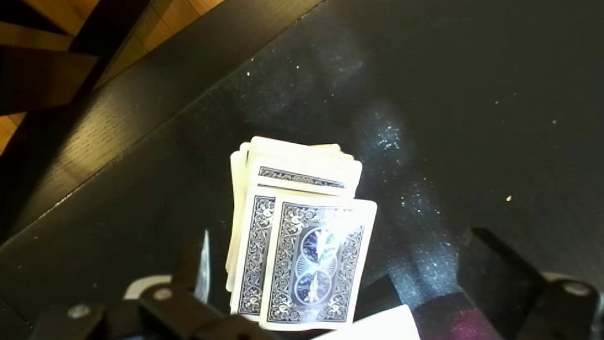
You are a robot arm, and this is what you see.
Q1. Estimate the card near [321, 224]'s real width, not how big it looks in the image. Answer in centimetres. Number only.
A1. 6.4

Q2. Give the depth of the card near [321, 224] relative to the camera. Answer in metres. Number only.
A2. 0.293

